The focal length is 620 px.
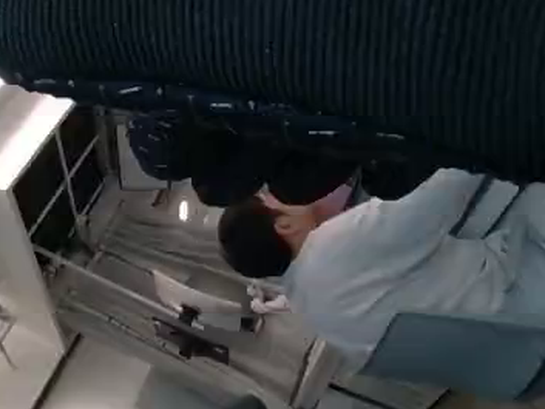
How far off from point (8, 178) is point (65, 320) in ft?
5.142

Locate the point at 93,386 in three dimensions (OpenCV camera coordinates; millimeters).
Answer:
(-1237, 1257, 4119)

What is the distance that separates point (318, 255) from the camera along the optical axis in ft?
4.429

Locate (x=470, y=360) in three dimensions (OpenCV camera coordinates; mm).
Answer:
(417, 332, 1322)

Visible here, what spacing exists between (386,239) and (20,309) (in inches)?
133.51

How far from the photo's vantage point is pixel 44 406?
4.017m

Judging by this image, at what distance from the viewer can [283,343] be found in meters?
4.177

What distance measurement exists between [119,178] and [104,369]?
1.663 metres

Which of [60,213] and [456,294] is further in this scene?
[60,213]

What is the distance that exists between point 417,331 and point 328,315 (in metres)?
0.196

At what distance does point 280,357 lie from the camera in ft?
13.509

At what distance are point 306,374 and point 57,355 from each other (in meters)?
1.749

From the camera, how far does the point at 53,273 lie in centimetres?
418.9

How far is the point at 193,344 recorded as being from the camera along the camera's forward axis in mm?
3901

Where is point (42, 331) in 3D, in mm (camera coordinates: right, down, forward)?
(-1622, 891, 4212)

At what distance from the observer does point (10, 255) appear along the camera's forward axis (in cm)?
346.5

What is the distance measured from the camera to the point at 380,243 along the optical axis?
130.3 cm

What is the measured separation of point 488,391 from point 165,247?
3591 millimetres

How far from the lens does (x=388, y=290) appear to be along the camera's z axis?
1.300m

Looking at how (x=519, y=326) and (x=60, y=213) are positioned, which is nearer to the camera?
(x=519, y=326)

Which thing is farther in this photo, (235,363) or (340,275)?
(235,363)
